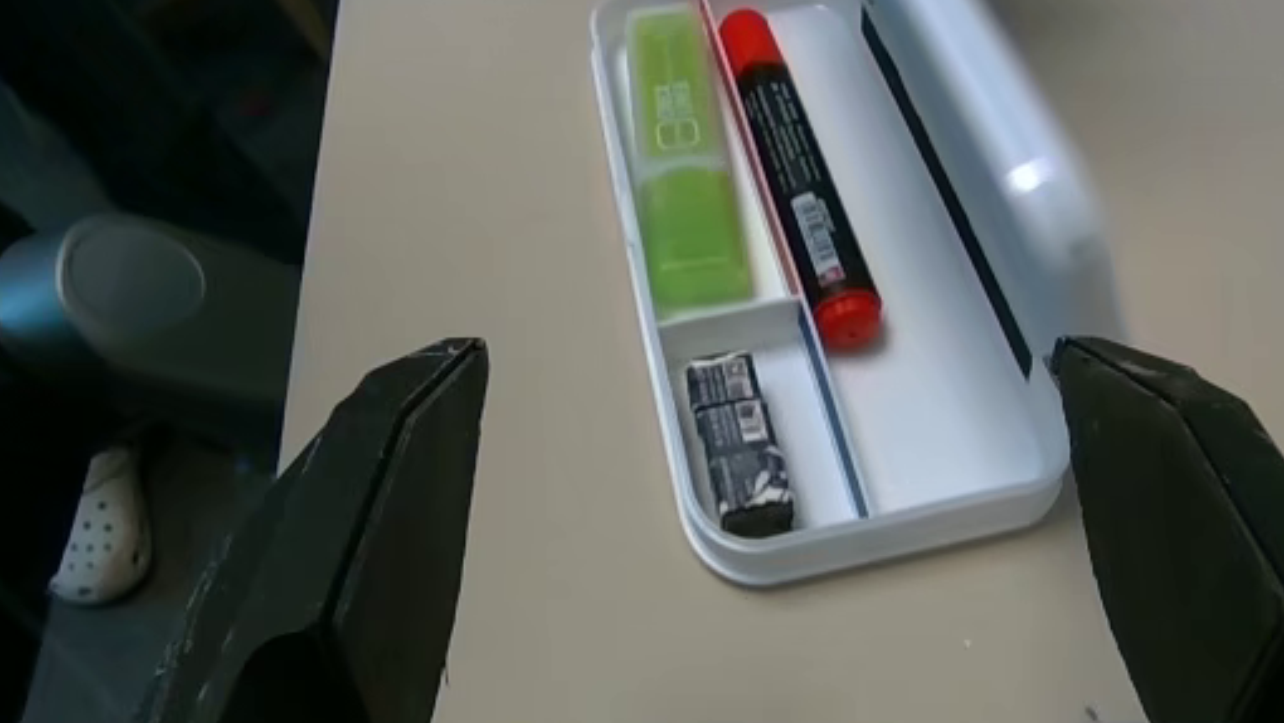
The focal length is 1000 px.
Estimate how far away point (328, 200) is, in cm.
28.6
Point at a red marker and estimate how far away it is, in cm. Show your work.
Location: (822, 248)
Edge pixels: (769, 190), (827, 167)
Size in pixels = √((827 − 769)² + (190 − 167)²) = 62 px
Real size ≈ 1.6 cm
Distance = focal length × real size / size in pixels = 1000 × 1.6 / 62 = 25.8 cm
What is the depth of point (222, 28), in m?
1.53
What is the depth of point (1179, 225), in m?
0.25
